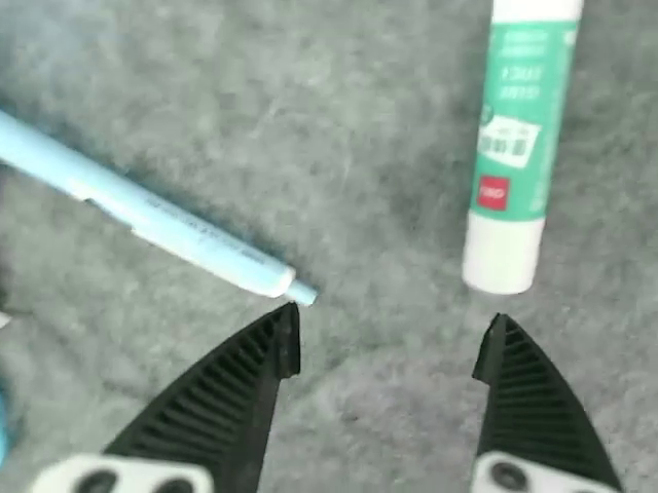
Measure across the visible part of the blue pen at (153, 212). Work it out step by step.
Physical size ≈ 1.4 cm
Endpoints: (140, 237), (161, 198)
Size in pixels = √((161 - 140)² + (237 - 198)²) = 44 px
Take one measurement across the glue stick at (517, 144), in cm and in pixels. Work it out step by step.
Physical size ≈ 2.1 cm
Endpoints: (477, 139), (556, 149)
Size in pixels = √((556 - 477)² + (149 - 139)²) = 80 px
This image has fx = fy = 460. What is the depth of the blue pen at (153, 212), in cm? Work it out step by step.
Depth = focal length × physical size / size in pixels = 460 × 1.4 / 44 = 14.6 cm
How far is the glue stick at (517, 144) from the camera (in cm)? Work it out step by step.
Depth = focal length × physical size / size in pixels = 460 × 2.1 / 80 = 12.1 cm
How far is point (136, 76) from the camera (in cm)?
13.1
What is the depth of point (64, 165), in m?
0.13
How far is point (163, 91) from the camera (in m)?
0.13
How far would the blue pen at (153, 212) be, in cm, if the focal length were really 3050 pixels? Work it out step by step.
Depth = focal length × physical size / size in pixels = 3050 × 1.4 / 44 = 97.0 cm
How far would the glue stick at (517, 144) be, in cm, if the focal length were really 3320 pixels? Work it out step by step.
Depth = focal length × physical size / size in pixels = 3320 × 2.1 / 80 = 87.2 cm
